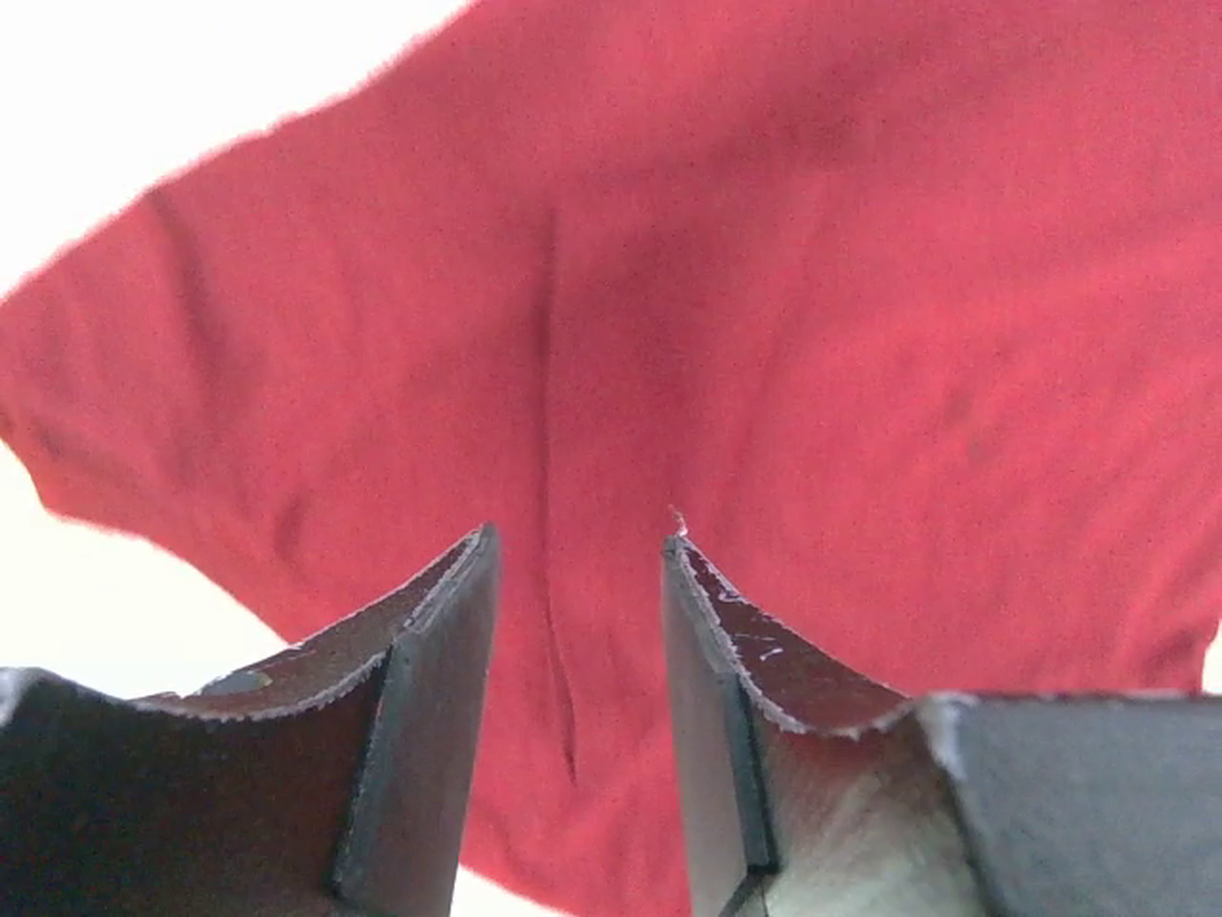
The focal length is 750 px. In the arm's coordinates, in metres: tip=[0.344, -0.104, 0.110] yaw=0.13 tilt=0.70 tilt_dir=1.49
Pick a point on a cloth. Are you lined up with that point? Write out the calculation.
Cloth: at (842, 277)
Where the gripper would land if lowered vertically: (542, 459)
Offset right in the image ≈ 0.101 m
Offset up in the image ≈ 0.059 m
Image right, in the arm's axes = (cos(yaw), sin(yaw)) = (cos(0.13), sin(0.13)) = (0.992, 0.130)
Image up, in the arm's axes = (-sin(yaw), cos(yaw)) = (-0.130, 0.992)
Move = offset right × image right + offset up × image up = 0.101 × (0.992, 0.130) + 0.059 × (-0.130, 0.992) = (0.093, 0.072) m
Goal = tip + move = (0.344, -0.104) + (0.093, 0.072) = (0.437, -0.032) m
Distance to move = √(0.093² + 0.072²) = 0.118 m
Lined up (within 0.02 m)? 0.118 ≥ 0.02, so no
